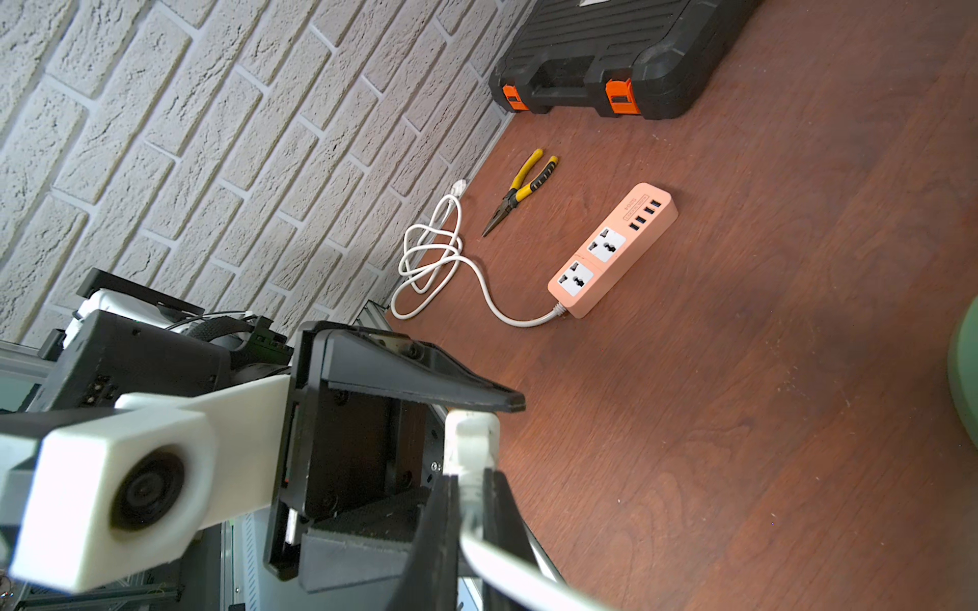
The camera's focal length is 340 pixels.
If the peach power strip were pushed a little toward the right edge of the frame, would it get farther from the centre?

yes

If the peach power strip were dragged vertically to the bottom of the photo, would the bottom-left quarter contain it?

no

